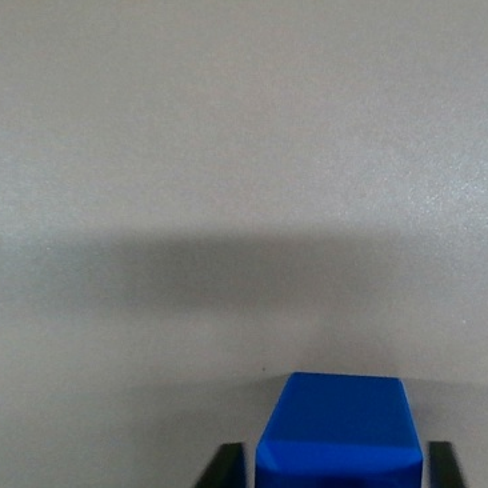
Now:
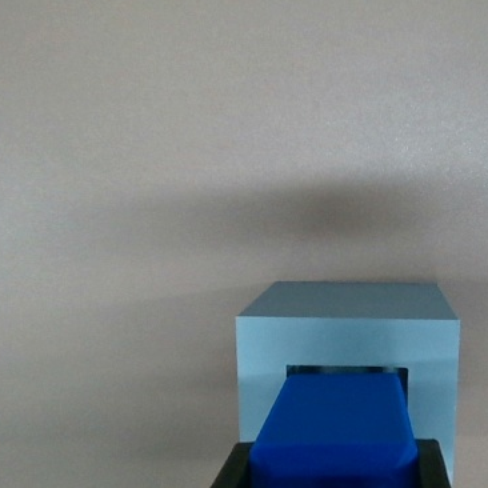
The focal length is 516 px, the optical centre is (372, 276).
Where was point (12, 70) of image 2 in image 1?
out of view
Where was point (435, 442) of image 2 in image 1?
on the gripper
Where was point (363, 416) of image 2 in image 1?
moved
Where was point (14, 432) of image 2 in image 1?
out of view
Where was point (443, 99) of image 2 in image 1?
out of view
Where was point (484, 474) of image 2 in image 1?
out of view
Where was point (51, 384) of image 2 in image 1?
out of view
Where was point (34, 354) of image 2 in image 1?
out of view
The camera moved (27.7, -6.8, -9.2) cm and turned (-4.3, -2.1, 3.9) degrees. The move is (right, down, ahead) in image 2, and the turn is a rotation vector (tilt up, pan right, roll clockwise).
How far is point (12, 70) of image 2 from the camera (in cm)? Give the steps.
In image 1: out of view, so can't triangulate
Estimated depth ≈ 26.8 cm
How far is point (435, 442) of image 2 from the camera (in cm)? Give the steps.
In image 1: it moves with the camera, so can't triangulate
Estimated depth ≈ 14.3 cm
